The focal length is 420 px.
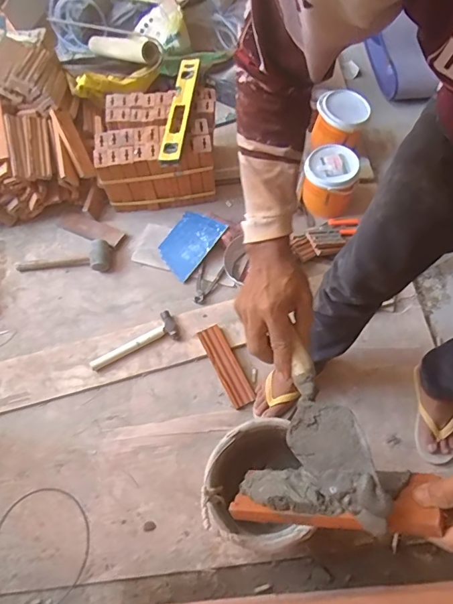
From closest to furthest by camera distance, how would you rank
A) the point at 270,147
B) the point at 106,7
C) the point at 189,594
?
the point at 270,147, the point at 189,594, the point at 106,7

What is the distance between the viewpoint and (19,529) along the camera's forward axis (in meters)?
1.012

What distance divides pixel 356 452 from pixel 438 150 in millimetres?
385

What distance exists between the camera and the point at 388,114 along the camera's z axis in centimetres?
152.4

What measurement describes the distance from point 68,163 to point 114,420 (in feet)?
2.629

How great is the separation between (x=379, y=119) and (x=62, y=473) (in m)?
1.530

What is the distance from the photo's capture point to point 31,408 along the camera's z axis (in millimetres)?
1133

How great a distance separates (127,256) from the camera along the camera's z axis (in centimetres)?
134.3

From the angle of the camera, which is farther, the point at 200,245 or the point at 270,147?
the point at 200,245

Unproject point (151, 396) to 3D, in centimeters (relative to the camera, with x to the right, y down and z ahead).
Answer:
(-20.0, 25.2, 113.7)

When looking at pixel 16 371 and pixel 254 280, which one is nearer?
pixel 254 280

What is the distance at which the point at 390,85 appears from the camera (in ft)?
4.921

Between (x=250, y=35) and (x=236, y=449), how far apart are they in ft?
2.525

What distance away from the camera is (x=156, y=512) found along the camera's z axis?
101.4 centimetres

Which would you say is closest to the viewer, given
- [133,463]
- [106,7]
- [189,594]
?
[189,594]

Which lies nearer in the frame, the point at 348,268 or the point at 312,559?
the point at 348,268

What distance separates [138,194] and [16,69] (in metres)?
0.546

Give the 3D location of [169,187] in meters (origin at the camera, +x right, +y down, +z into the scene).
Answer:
(-0.177, -0.357, 1.328)

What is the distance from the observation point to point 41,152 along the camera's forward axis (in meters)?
1.296

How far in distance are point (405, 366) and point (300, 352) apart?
2.539 ft

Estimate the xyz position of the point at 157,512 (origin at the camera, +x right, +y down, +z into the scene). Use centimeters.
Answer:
(-16.4, 50.3, 101.4)

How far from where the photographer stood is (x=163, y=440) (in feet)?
3.564

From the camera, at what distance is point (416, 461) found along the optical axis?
1.016 metres
